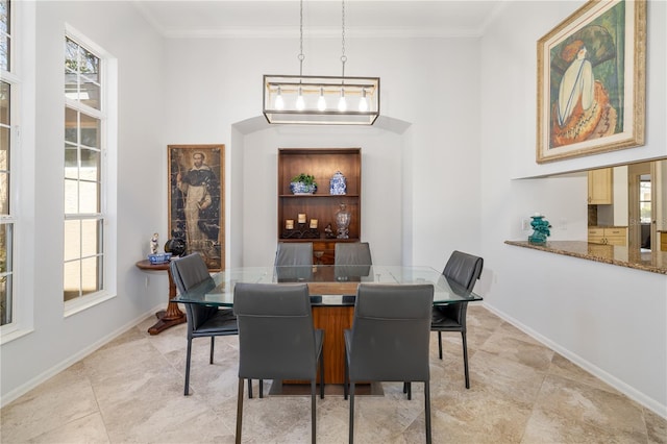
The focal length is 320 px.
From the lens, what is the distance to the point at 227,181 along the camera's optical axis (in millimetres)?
4148

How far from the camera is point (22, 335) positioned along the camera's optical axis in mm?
2236

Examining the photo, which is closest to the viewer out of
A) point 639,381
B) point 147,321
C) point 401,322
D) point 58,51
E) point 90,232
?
point 401,322

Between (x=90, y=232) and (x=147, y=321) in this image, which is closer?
(x=90, y=232)

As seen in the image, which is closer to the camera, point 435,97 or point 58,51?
point 58,51

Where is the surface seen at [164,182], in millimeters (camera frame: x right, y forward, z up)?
(-2169, 4098, 501)

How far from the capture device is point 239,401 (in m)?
1.72

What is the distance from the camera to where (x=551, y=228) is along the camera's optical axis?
3.51 metres

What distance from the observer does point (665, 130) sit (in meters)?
2.03

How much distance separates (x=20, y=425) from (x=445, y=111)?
16.0ft

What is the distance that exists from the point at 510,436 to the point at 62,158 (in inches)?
146

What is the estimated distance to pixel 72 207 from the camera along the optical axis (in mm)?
2855

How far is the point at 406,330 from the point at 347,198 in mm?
3189

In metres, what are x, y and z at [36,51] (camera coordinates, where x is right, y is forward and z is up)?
(-2.19, 2.36, 1.26)

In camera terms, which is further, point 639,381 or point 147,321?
point 147,321

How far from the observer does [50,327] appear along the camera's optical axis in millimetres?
2477

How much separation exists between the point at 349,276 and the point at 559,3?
124 inches

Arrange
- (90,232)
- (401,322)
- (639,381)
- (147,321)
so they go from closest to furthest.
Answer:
(401,322) < (639,381) < (90,232) < (147,321)

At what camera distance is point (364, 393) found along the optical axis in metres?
2.23

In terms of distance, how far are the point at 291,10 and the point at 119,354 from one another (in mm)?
4006

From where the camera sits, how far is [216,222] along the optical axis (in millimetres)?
4145

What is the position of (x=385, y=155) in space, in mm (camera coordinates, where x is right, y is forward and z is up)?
(766, 4750, 983)

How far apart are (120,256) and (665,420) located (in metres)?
4.54
